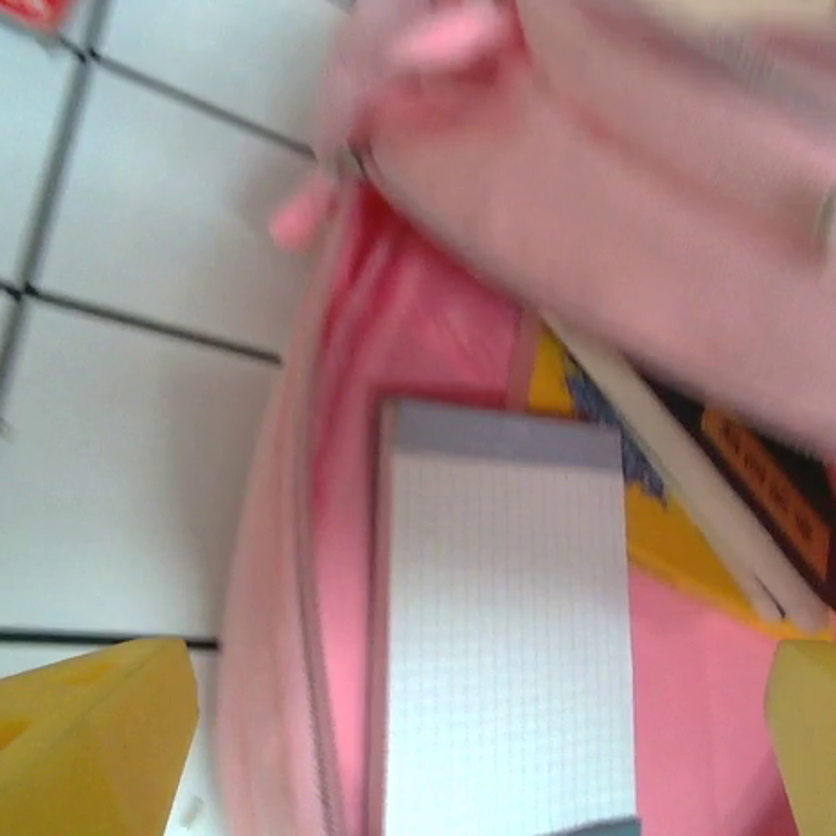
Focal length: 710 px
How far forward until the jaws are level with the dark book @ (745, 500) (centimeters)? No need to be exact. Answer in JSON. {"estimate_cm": 16}
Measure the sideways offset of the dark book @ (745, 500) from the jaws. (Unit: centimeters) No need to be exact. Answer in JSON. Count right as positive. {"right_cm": 10}
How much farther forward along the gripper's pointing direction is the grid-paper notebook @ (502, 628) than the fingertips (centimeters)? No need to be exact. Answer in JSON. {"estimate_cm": 10}
